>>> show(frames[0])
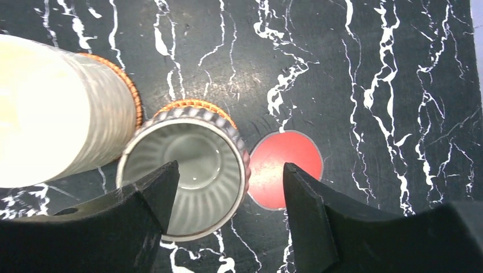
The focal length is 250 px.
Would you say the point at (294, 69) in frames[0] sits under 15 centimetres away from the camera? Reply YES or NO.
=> NO
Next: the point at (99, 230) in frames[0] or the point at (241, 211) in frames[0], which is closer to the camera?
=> the point at (99, 230) in frames[0]
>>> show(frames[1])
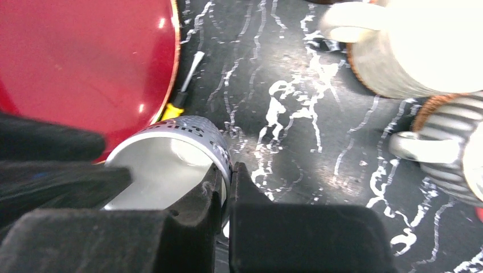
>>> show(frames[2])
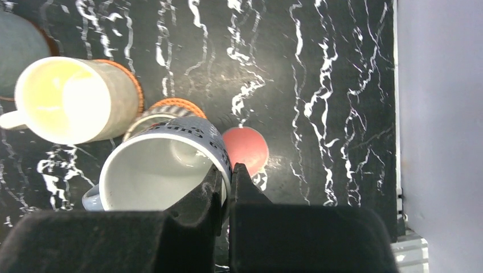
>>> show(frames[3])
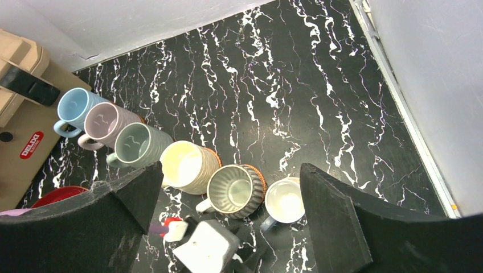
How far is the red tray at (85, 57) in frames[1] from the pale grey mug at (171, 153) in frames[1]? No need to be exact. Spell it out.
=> twenty-one centimetres
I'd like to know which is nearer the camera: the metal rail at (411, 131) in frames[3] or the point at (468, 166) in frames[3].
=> the point at (468, 166) in frames[3]
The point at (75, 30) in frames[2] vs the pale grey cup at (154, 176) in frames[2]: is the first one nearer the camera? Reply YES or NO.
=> NO
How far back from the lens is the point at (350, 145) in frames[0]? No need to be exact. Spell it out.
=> twenty-seven centimetres
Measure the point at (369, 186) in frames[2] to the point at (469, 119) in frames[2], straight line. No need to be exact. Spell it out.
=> sixteen centimetres
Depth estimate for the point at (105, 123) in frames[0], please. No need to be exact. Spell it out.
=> seventeen centimetres
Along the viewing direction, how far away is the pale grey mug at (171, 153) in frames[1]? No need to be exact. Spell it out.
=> eighteen centimetres
